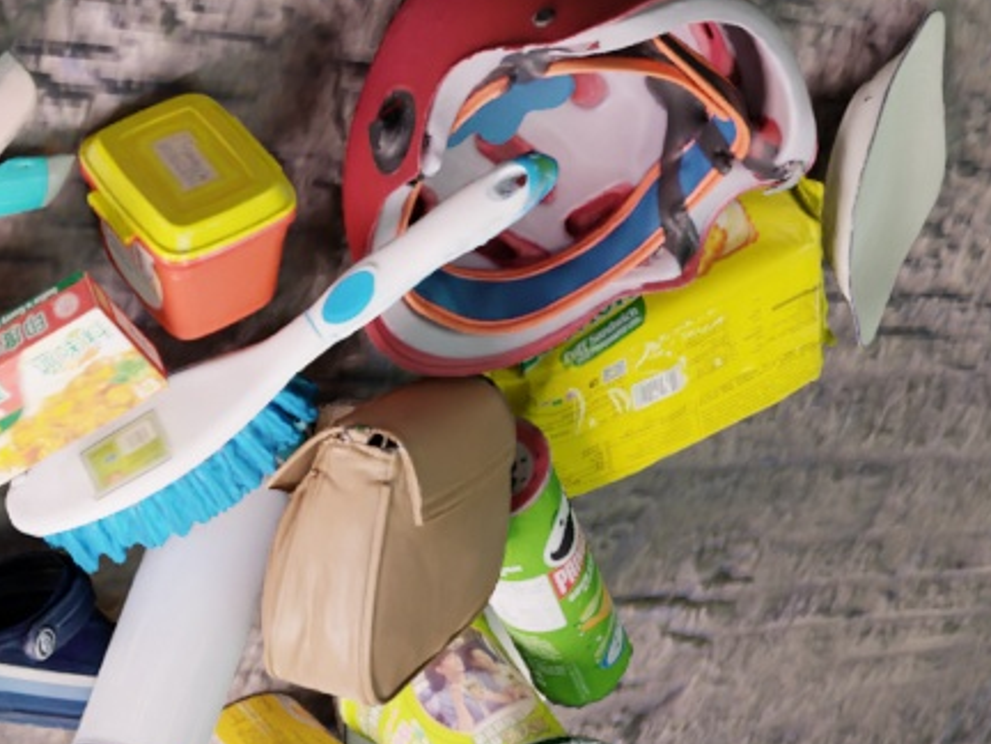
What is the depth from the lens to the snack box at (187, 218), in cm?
97.2
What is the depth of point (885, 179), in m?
1.245
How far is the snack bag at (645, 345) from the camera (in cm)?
123.8
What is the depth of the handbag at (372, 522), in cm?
106.8
